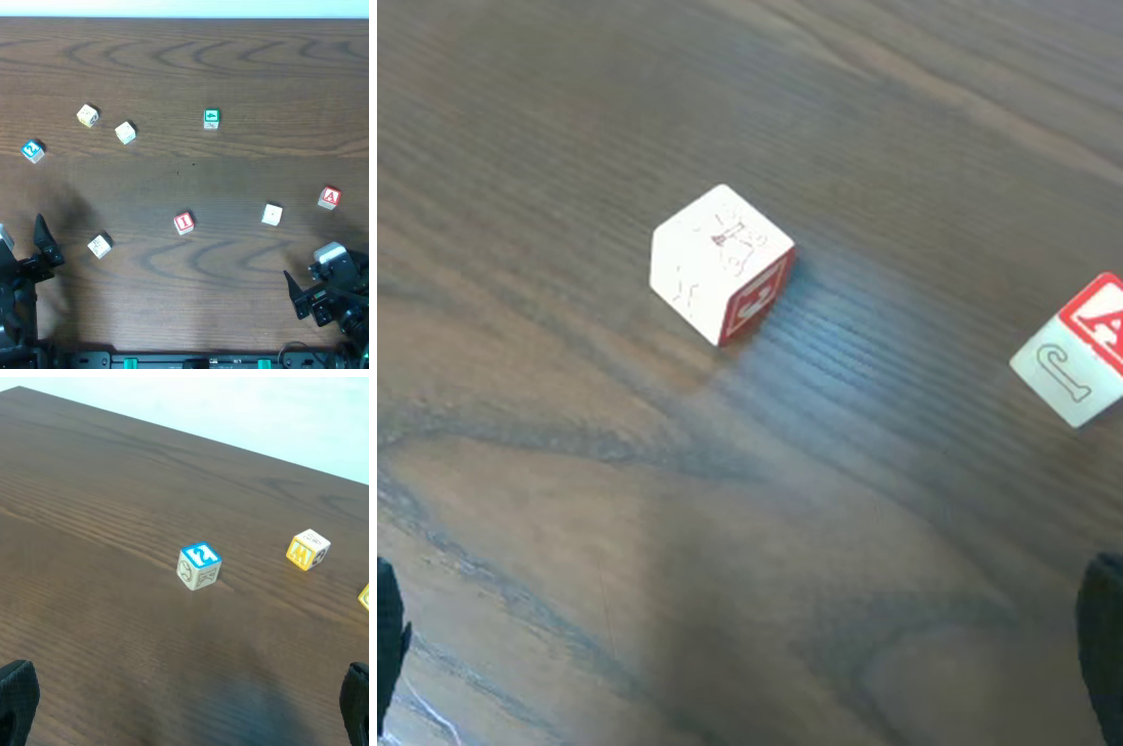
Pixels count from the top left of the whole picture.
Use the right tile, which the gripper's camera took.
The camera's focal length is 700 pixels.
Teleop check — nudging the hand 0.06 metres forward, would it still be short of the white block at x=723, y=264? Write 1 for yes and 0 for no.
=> 1
